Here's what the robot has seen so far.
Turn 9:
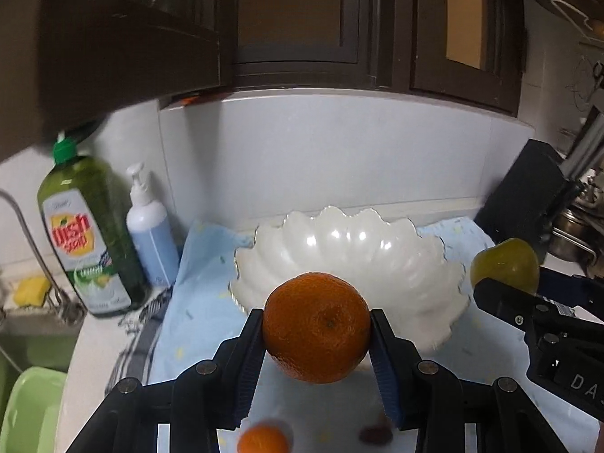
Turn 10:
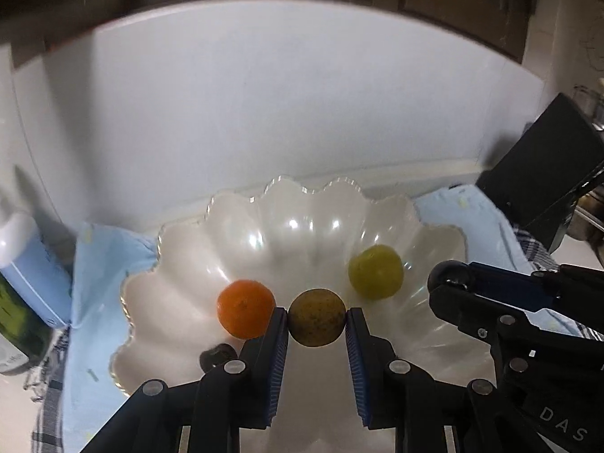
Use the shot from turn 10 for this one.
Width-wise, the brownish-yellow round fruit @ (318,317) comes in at 2.5 centimetres.
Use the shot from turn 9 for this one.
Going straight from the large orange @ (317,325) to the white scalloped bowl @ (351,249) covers 33.6 centimetres.
